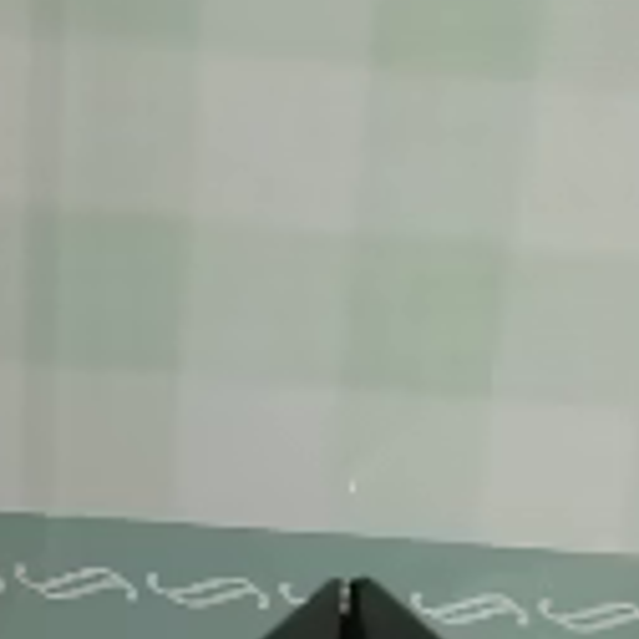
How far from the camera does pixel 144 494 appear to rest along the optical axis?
31.4 cm

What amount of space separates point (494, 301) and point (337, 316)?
41 millimetres

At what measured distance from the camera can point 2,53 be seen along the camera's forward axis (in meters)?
0.289

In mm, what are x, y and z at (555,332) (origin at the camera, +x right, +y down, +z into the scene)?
(62, 3, 307)

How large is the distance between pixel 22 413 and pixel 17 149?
6.9 centimetres

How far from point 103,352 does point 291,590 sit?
84 mm

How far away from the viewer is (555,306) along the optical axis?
30.6 cm

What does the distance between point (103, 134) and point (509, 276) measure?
0.110m

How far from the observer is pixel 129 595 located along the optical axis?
12.60 inches

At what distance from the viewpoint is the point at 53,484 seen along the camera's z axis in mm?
313

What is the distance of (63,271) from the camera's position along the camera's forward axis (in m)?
0.301

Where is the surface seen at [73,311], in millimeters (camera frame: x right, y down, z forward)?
(-64, -2, 303)

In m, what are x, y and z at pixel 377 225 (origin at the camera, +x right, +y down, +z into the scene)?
(0.015, -0.024, 0.301)

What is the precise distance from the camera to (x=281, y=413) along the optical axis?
12.21 inches

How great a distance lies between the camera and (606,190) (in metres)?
0.300

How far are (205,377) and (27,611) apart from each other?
84 millimetres

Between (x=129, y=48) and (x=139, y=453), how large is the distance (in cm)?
10.5

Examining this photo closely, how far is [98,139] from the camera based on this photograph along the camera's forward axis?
0.294m
